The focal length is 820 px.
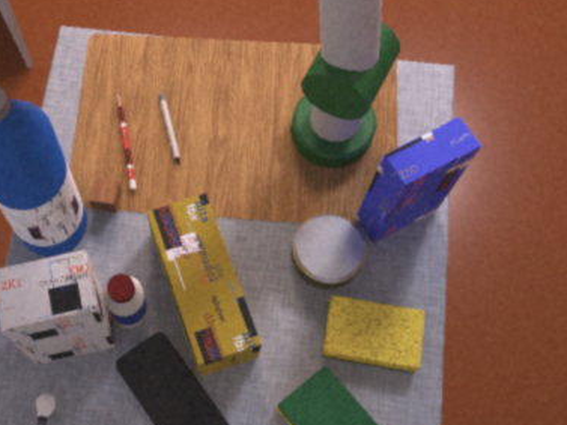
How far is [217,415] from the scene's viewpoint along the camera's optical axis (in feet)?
3.004

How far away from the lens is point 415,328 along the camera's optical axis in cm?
95.5

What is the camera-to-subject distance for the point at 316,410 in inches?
35.84

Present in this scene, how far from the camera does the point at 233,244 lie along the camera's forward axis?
100.0cm

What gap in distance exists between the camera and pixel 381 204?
3.052 feet

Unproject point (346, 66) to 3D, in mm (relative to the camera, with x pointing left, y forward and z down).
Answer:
(-63, 868, -150)

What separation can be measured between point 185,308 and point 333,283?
0.581 ft

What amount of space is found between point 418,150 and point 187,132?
320 mm

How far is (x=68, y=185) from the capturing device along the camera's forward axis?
863mm

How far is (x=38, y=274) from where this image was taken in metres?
0.788

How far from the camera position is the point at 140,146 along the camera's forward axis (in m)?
1.037

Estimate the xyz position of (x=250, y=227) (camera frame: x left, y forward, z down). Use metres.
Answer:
(0.041, 1.010, 0.019)

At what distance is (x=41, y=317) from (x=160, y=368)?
198mm

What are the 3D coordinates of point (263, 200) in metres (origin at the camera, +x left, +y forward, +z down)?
(0.025, 1.023, -0.015)

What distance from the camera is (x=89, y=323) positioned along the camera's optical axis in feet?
2.692
